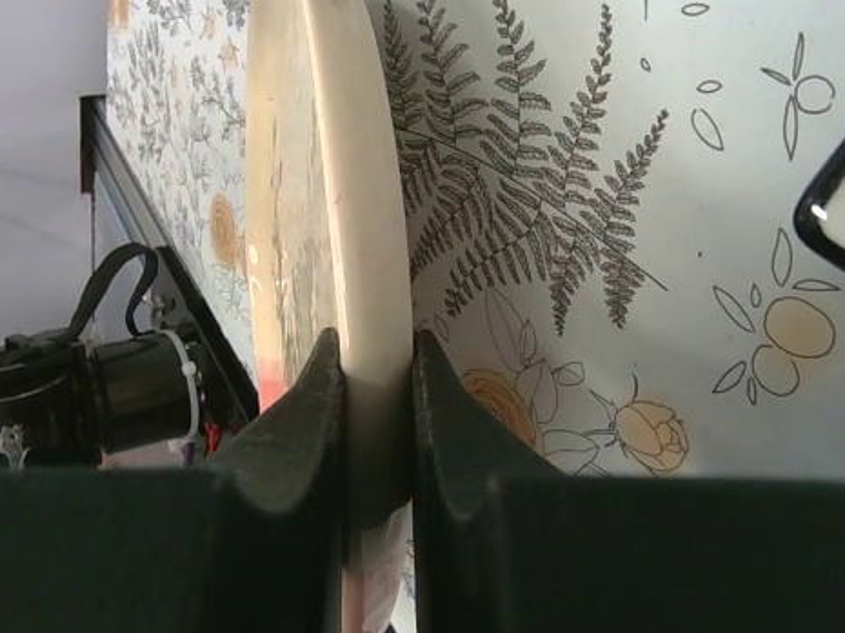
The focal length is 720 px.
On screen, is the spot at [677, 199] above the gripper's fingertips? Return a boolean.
true
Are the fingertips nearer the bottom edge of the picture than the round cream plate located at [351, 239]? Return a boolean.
true
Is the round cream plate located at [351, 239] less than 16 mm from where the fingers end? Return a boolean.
false
